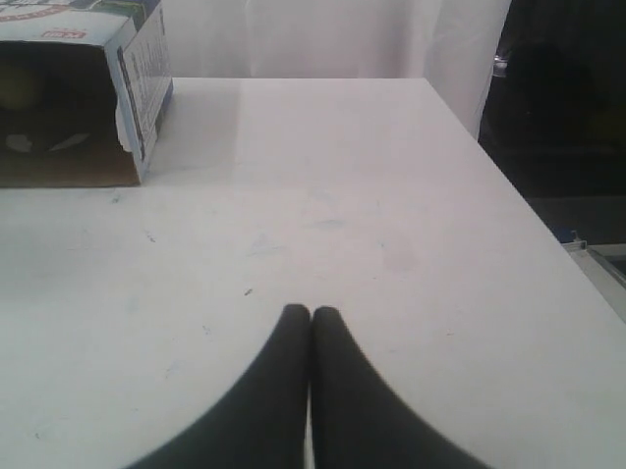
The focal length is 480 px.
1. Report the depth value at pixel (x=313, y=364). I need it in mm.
around 94 millimeters
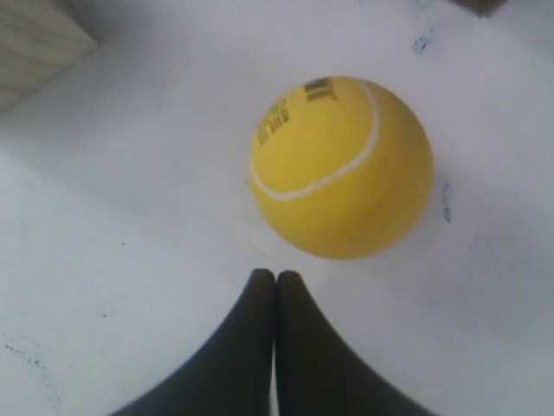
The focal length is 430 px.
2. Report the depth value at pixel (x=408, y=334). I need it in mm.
around 169 millimeters
